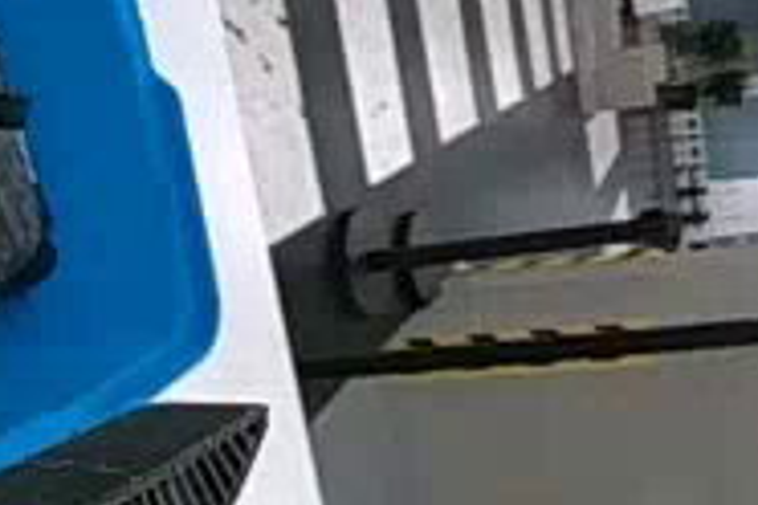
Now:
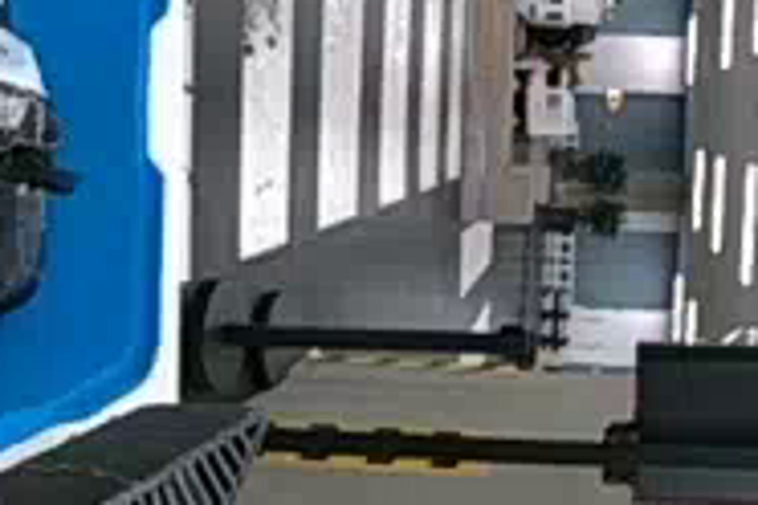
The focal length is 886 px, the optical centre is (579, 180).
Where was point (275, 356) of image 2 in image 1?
[423, 275]
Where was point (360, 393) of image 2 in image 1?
[513, 298]
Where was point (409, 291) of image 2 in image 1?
[543, 190]
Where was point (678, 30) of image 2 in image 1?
out of view
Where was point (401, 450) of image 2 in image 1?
[558, 352]
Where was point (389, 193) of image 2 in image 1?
[506, 96]
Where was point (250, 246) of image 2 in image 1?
[377, 171]
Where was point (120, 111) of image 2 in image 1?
[100, 13]
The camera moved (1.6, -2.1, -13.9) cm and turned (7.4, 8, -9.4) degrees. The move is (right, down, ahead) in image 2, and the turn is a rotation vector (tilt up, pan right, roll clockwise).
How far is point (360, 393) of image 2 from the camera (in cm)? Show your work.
Same point in image 1: (513, 298)
Lens distortion: small
With the camera's turn undone = (513, 298) rotated by (-7.4, -8, 9.4) degrees = (354, 397)
Parallax in x = 354 − 360 = -6 px, too small to triangulate
Depth by eye ≈ 287.4 cm
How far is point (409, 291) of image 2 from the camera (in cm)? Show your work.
Same point in image 1: (543, 190)
Lens distortion: small
With the camera's turn undone = (543, 190) rotated by (-7.4, -8, 9.4) degrees = (406, 289)
Parallax in x = 406 − 409 = -3 px, too small to triangulate
Depth by eye ≈ 517.6 cm
